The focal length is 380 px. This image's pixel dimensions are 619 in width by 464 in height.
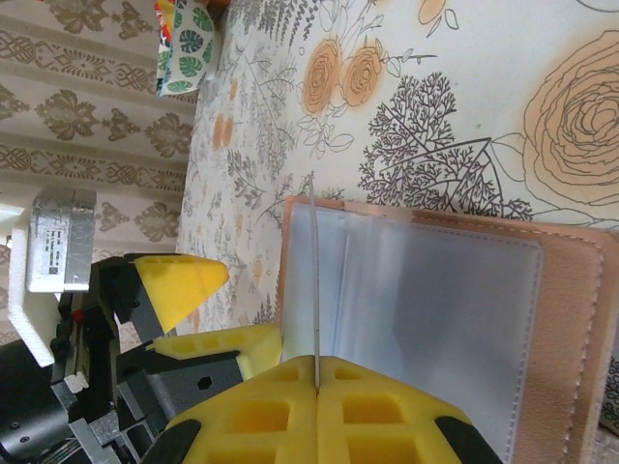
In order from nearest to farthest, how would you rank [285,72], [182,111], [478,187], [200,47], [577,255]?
[577,255]
[478,187]
[285,72]
[200,47]
[182,111]

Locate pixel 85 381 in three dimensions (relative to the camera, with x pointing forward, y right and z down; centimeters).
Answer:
(15.9, -9.7, 6.4)

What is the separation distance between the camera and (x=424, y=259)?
0.12 m

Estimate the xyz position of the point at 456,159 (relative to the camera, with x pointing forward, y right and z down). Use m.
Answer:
(0.119, 0.045, -0.023)

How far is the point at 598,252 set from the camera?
80 mm

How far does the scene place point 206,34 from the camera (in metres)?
0.39

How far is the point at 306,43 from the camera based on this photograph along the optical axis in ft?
0.73

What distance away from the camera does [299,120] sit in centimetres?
22.2

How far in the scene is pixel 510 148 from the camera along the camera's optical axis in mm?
103

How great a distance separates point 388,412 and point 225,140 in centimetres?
32.9

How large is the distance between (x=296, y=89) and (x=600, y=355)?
201 millimetres

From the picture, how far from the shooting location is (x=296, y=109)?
22.7 cm

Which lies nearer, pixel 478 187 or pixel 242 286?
pixel 478 187

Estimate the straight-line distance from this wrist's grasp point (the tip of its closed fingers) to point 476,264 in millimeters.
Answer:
54

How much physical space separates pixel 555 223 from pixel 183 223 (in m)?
0.49

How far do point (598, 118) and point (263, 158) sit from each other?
0.21 m

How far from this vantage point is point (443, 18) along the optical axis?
12.8 cm

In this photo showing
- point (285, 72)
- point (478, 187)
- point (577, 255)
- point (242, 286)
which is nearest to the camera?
point (577, 255)

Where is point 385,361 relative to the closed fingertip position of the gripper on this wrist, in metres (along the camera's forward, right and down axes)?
(0.042, 0.025, 0.011)

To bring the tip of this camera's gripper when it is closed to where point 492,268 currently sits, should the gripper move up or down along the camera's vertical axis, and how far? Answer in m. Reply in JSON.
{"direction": "up", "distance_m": 0.026}

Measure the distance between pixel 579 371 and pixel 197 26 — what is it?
1.367 feet

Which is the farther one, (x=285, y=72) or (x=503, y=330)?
(x=285, y=72)

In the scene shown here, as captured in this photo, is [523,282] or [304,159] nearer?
[523,282]

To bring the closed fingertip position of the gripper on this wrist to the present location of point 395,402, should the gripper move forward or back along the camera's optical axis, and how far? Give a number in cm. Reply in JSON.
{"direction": "back", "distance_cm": 2.3}

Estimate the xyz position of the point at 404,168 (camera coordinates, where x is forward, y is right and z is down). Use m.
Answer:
(0.139, 0.034, -0.023)

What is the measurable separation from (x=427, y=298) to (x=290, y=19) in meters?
0.21

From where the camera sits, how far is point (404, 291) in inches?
5.09
